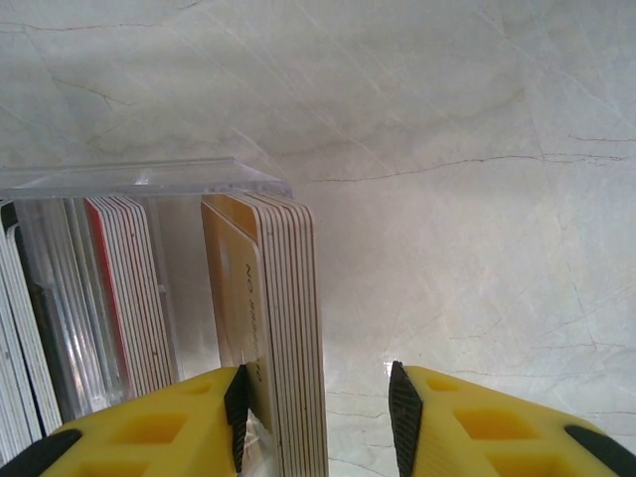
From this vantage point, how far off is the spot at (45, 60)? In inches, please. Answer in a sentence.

The spot at (45, 60) appears at a camera distance of 5.2 in.

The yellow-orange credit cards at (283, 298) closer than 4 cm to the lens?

no

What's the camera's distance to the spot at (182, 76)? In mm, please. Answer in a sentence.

The camera is separated from the spot at (182, 76) by 134 mm.

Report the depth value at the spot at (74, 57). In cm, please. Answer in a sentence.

From the lens, the spot at (74, 57) is about 13.2 cm away.

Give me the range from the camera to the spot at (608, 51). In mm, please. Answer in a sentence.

From the viewpoint of this photo, the spot at (608, 51) is 133 mm away.

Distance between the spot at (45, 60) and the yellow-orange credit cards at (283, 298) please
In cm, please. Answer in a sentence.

A string stretched from the spot at (45, 60) to the yellow-orange credit cards at (283, 298) would measure 12.4 cm.

